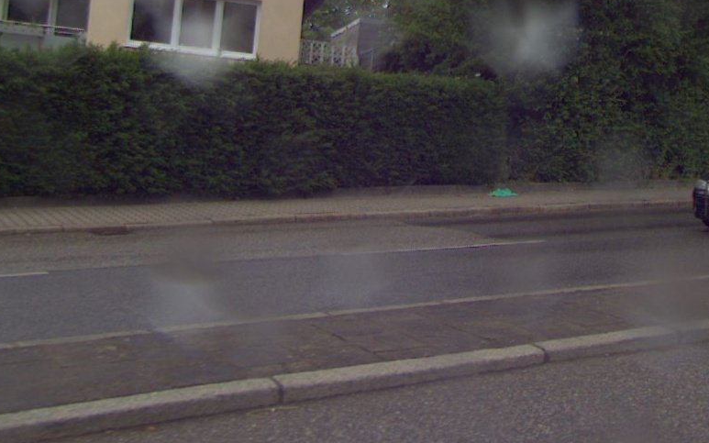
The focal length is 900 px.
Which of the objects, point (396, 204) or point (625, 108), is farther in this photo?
point (625, 108)

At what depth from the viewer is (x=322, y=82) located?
615 inches

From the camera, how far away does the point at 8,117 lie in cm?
1312

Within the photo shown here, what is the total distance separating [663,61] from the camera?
1950 centimetres

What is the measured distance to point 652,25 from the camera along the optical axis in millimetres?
19028

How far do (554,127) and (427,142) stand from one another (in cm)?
313

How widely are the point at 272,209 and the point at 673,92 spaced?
11.3 meters

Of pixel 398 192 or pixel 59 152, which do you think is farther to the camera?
pixel 398 192

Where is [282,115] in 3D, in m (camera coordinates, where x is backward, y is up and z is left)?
(-15.11, 1.72, 1.22)

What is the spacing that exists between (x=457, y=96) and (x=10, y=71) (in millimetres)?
7955

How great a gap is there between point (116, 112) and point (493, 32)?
780 centimetres

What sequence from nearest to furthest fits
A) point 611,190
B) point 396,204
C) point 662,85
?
1. point 396,204
2. point 611,190
3. point 662,85

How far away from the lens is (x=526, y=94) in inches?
717

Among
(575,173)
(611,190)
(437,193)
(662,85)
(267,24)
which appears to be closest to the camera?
(437,193)

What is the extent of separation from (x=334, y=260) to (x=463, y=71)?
15.0 ft

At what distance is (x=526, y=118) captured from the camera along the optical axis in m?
18.3

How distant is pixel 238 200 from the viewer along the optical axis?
1399 centimetres

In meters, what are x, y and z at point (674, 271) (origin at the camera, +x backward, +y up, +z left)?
(-8.08, -0.41, -2.85)

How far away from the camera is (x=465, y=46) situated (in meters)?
17.8

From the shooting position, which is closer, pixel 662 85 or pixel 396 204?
pixel 396 204

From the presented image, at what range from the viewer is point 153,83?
551 inches

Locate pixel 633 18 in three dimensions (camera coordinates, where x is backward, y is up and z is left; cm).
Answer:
(-1961, 432, -623)

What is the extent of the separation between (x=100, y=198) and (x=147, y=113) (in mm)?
1435
